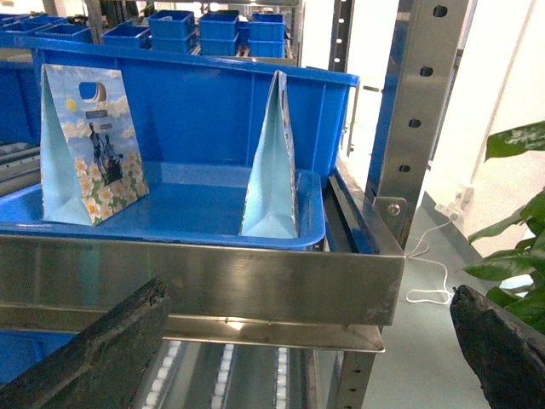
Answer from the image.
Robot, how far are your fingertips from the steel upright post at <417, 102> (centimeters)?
29.7 cm in a straight line.
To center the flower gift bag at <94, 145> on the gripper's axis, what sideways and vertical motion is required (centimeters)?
Shift 20.8 cm left and 5.0 cm down.
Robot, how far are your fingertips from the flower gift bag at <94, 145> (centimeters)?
34.3 cm in a straight line.
